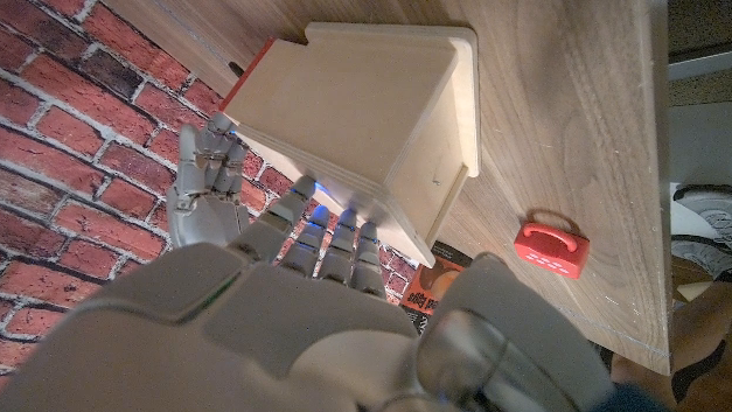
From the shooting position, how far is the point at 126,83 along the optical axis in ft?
1.876

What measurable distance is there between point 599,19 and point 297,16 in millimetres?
217

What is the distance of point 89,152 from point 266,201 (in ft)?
1.222

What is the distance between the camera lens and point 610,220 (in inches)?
8.89

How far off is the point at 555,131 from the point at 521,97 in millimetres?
34

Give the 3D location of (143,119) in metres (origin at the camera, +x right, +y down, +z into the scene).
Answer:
(-0.496, -0.177, 0.596)

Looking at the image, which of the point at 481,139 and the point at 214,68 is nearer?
the point at 481,139

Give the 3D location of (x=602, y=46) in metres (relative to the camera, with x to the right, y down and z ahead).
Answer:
(0.111, -0.069, 0.124)

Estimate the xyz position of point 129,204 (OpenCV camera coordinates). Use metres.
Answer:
(-0.552, -0.001, 0.617)

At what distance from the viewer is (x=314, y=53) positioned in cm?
20.7

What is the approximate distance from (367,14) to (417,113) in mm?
91

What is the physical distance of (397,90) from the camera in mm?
157

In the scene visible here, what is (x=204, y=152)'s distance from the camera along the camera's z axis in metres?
0.280

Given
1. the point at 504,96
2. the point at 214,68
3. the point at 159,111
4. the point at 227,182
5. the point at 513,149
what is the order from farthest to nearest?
the point at 159,111 > the point at 214,68 > the point at 227,182 > the point at 513,149 > the point at 504,96

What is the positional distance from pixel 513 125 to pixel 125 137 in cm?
75.7

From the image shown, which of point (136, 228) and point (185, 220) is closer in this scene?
point (185, 220)

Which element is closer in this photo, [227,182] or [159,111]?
[227,182]

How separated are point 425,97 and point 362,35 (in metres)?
0.074

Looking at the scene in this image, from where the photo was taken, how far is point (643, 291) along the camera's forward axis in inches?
11.76

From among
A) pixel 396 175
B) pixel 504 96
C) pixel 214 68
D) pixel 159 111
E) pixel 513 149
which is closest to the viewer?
pixel 396 175

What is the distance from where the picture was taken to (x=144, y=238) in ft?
2.091

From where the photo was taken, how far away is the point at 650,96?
130 mm

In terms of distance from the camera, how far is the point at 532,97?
0.167 meters
